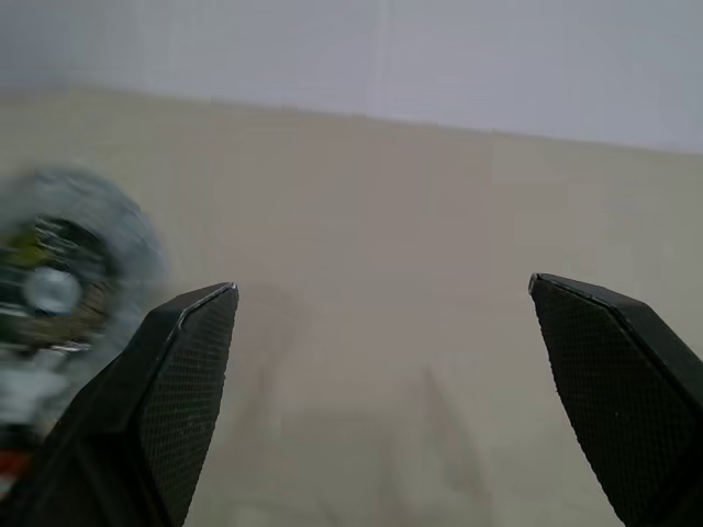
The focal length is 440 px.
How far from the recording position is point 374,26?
55.8 cm

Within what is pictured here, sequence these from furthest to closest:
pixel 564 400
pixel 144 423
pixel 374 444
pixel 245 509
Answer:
pixel 374 444, pixel 245 509, pixel 564 400, pixel 144 423

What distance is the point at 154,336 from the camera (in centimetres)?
6.9

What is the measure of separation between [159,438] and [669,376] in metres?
0.074

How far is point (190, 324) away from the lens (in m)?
0.074

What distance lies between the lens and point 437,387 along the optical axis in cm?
20.3

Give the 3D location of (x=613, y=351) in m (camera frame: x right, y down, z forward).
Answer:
(0.045, 0.015, 0.072)

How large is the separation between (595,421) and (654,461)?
0.044 ft

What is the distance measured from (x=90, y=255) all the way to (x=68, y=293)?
0.017 meters

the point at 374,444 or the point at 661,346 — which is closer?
the point at 661,346

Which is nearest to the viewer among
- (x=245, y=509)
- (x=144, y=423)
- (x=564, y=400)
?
(x=144, y=423)

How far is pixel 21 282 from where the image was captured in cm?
16.4

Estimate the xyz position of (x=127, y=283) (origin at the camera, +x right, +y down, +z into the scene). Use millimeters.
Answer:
(-79, 7, 157)

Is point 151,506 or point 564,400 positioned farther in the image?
point 564,400

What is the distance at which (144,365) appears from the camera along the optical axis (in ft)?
0.208

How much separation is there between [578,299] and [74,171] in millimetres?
172

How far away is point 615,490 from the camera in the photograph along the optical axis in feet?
0.236

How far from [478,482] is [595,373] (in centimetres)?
10.8

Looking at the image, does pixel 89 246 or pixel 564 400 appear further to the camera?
pixel 89 246

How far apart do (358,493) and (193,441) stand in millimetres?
108

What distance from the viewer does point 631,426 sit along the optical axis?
6.8 cm

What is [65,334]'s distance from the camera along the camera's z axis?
0.160 meters

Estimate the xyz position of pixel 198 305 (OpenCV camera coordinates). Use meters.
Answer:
(-0.027, 0.008, 0.081)
